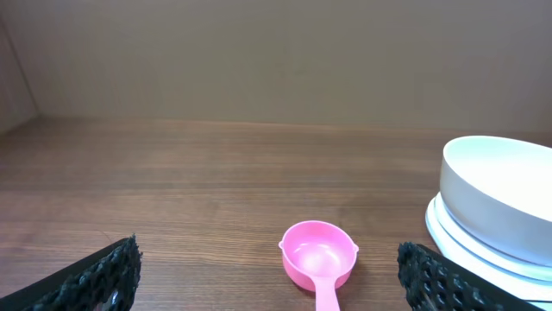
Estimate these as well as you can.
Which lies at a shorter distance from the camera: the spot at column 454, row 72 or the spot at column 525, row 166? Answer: the spot at column 525, row 166
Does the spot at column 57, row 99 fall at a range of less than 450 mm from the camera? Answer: no
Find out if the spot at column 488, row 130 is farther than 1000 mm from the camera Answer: no
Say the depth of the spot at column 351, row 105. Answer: 604 mm
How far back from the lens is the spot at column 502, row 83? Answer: 575 mm
